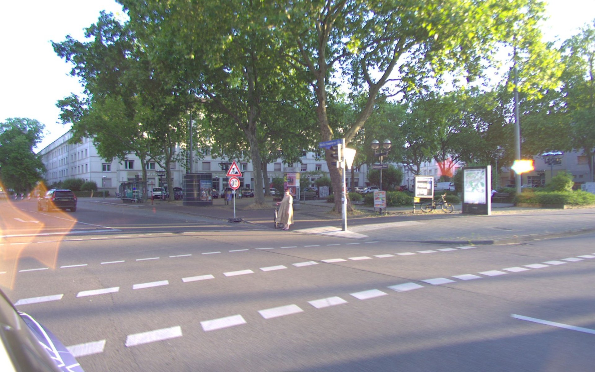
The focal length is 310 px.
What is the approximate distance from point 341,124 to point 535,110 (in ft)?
114

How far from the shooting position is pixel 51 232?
1166 centimetres

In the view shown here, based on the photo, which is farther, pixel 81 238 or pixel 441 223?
pixel 441 223

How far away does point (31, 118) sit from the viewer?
6874 cm

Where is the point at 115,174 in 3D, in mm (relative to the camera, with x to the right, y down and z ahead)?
(-36110, -2163, 62884)

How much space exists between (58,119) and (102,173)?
39.0 metres

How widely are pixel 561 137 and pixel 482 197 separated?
36.3 metres

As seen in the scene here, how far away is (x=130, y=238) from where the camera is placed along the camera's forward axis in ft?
33.3

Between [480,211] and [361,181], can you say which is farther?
[361,181]

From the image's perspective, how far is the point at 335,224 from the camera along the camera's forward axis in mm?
13430

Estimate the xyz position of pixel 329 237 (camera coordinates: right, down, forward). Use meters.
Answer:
(1.27, 1.77, 10.76)

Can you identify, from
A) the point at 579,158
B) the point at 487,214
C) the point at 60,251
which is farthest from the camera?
the point at 579,158

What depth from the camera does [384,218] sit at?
15.2 meters

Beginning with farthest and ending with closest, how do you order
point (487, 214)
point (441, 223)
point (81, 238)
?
point (487, 214)
point (441, 223)
point (81, 238)

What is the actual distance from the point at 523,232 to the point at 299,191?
12573mm

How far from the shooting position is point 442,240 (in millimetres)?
9143

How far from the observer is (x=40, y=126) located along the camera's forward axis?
68.8 meters

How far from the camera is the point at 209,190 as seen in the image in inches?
1023

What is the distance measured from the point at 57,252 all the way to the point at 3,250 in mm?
1802

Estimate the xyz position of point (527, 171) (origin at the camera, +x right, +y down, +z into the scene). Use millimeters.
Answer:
(50037, -2762, 65875)

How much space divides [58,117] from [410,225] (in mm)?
31110

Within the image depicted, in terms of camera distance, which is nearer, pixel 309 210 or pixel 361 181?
pixel 309 210

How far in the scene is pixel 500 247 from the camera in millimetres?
8278
